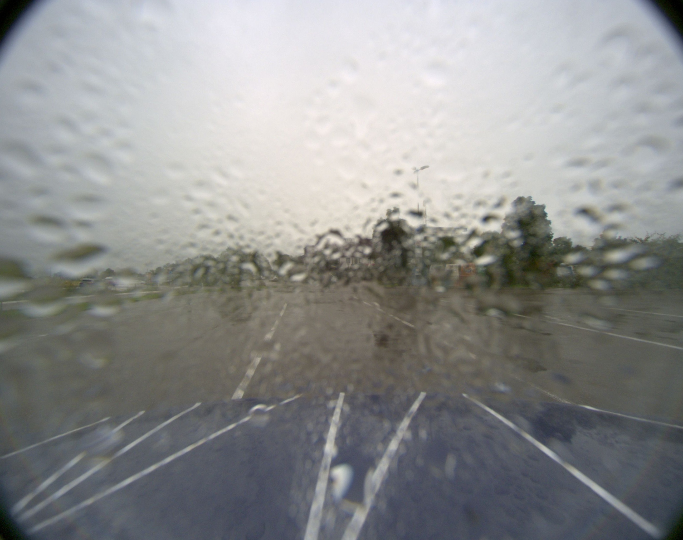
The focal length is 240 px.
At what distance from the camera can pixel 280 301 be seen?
1357 cm

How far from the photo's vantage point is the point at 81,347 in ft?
17.9

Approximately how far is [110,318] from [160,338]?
16.9 ft

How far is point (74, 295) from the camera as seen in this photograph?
2589cm

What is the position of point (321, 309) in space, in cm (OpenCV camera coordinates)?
(-88, 156, 1003)

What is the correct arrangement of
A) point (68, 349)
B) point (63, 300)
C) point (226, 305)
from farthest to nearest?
point (63, 300)
point (226, 305)
point (68, 349)

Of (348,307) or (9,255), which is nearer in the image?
(348,307)

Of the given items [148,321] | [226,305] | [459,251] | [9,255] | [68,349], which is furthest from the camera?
[459,251]

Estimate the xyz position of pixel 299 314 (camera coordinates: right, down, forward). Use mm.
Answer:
(-1654, 1602, 9262)

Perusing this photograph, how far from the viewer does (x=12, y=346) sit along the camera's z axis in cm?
566

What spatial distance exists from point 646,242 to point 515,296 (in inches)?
289

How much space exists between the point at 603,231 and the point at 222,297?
59.9 metres

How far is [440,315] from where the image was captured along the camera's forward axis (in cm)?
825

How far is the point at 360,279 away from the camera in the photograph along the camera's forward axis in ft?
154

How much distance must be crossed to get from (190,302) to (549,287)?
2298 cm

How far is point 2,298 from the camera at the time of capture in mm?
23758

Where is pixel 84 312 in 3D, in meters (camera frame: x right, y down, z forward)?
(-11.07, 1.72, 10.29)

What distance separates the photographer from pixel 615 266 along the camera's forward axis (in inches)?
539

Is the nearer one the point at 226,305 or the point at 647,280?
the point at 226,305

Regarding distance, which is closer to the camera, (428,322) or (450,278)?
(428,322)

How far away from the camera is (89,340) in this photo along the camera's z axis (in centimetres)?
605

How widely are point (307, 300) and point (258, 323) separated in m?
5.58

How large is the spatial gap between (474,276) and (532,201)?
8708 mm
